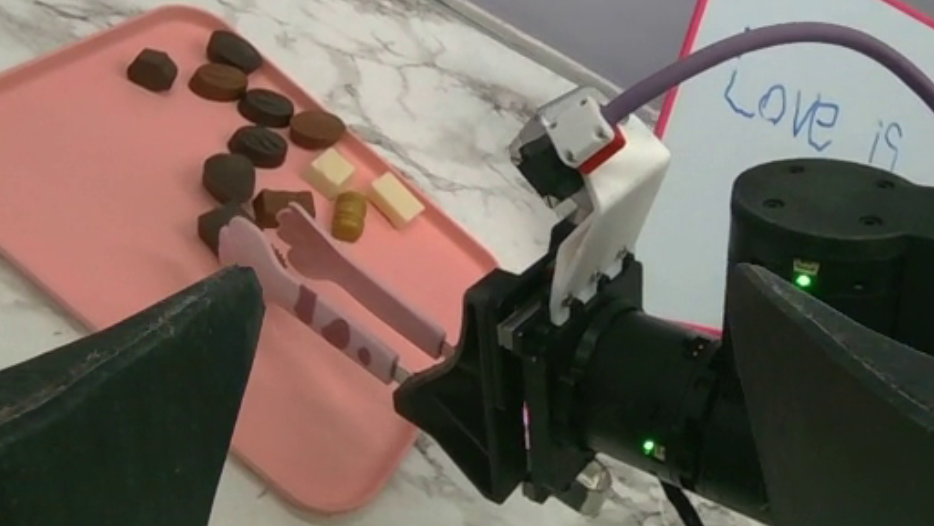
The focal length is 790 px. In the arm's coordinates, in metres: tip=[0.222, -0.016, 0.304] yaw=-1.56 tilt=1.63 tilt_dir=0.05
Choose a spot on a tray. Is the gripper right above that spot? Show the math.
Tray: pixel (53, 154)
Going straight down, the gripper lands: below the picture
Error right in the picture ≈ -0.123 m
Error up in the picture ≈ 0.224 m
Picture right, in the arm's axes = (cos(yaw), sin(yaw)) = (cos(-1.56), sin(-1.56)) = (0.011, -1.000)
Picture up, in the arm's axes = (-sin(yaw), cos(yaw)) = (1.000, 0.011)
Move = error right * picture right + error up * picture up = -0.123 * (0.011, -1.000) + 0.224 * (1.000, 0.011) = (0.223, 0.125) m
Target = tip + move = (0.222, -0.016) + (0.223, 0.125) = (0.445, 0.109) m
Length of the move = sqrt(0.223^2 + 0.125^2) = 0.256 m
Lined up (within 0.02 m)? 0.256 >= 0.02, so no
